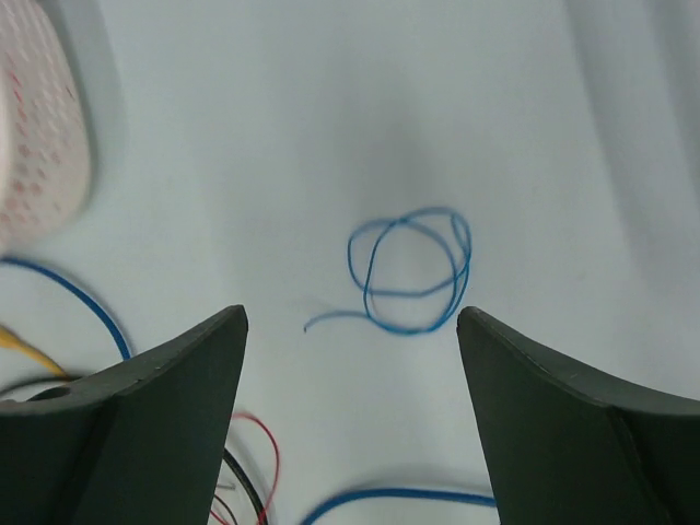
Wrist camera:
Q1. How far is the surface at (57,431) from where the picture was taken?
A. 5.5 cm
B. 3.5 cm
A1. A.

Q2. Report the depth value at the blue coil seen at (411,273).
A. 52.0 cm
B. 28.3 cm
A2. B.

Q3. How far away does the surface at (338,326) sit from the point where this was shot?
A. 29.9 cm
B. 56.3 cm
C. 106.0 cm
A3. A.

